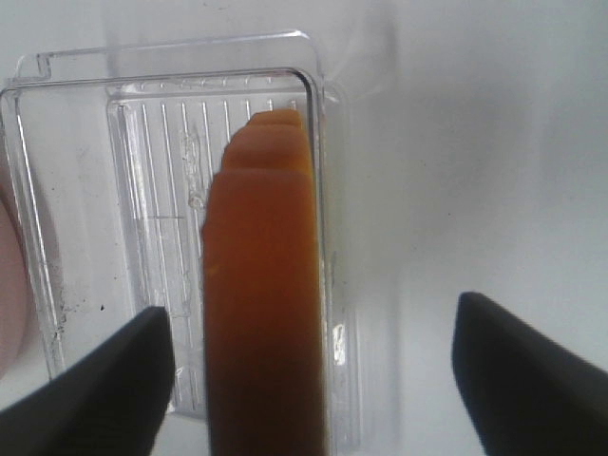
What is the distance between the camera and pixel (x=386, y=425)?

22.4 cm

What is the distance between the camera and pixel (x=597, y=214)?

17.3 cm

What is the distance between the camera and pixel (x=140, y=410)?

9.9 cm

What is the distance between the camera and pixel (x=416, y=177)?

19.2 cm

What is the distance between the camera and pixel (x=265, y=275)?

7.6 cm

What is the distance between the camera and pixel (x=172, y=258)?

24.4 cm

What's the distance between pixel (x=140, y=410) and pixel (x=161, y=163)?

15.2 cm

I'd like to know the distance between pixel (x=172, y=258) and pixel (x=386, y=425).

13.2 cm

